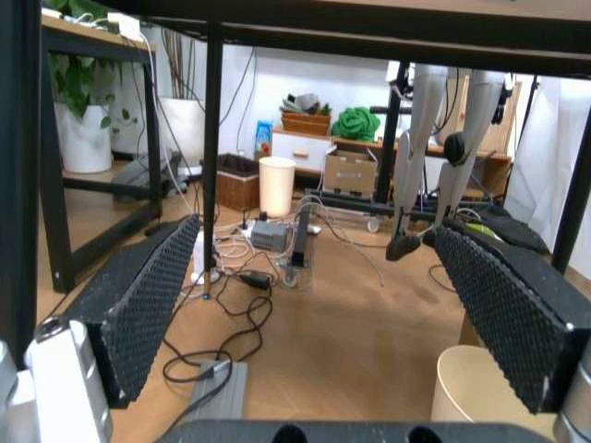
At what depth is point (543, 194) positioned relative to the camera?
184.9cm

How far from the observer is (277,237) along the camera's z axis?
156.1 cm

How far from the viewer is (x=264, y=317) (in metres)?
1.15

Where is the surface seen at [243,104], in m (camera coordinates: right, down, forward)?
(-0.447, -0.792, 2.673)

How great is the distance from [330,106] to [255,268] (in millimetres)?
1525

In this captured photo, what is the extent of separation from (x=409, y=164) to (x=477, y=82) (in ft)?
2.09

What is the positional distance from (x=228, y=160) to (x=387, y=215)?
123.3 cm

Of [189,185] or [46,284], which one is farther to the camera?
[189,185]

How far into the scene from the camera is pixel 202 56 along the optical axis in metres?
2.62

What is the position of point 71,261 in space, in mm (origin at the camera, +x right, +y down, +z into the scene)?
(-877, 115, 1174)

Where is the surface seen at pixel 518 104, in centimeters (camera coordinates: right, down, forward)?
(157.8, -62.1, 208.4)

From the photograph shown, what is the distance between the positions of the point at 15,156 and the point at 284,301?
1.00 meters

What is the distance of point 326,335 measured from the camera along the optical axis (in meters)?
1.11

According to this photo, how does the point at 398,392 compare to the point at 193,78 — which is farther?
the point at 193,78

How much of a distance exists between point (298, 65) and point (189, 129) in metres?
0.98

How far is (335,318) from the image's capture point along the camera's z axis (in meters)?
1.19

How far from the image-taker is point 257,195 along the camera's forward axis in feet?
7.02

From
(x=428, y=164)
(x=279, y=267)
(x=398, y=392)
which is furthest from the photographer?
(x=428, y=164)

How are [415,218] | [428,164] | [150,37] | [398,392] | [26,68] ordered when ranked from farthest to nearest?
[150,37]
[428,164]
[415,218]
[398,392]
[26,68]

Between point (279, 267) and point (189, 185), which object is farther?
point (189, 185)

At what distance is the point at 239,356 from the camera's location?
38.32 inches

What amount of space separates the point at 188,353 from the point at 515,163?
236.1 cm

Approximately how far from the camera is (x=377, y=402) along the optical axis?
0.88 metres
